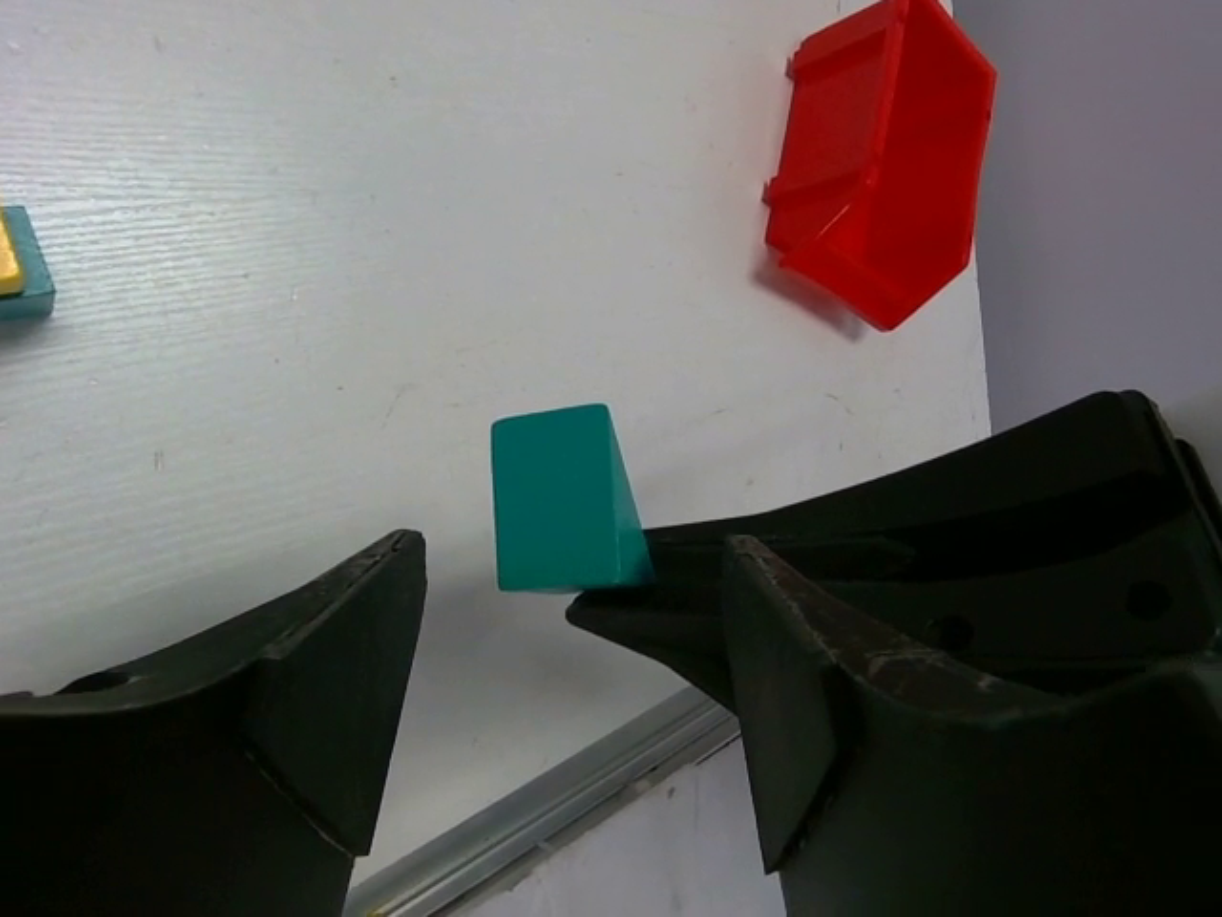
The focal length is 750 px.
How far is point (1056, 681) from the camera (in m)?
0.14
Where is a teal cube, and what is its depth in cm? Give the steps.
Pixel: (569, 535)
Edges: (558, 412), (576, 589)
Size in pixels = √((576 − 558)² + (589 − 412)²) = 178 px
True size ≈ 3.5 cm
Depth = focal length × true size ÷ size in pixels = 750 × 3.5 ÷ 178 = 14.7 cm
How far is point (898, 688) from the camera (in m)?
0.07
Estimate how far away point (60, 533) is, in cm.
25.9
